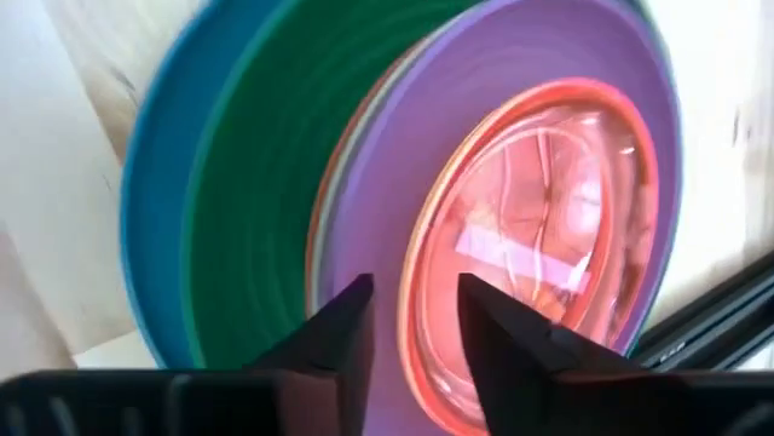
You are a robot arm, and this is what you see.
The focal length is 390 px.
Which of the blue plate @ column 211, row 44 and the small translucent orange plastic plate @ column 536, row 219 is closer to the fingertips? Reply in plain English.
=> Looks like the small translucent orange plastic plate.
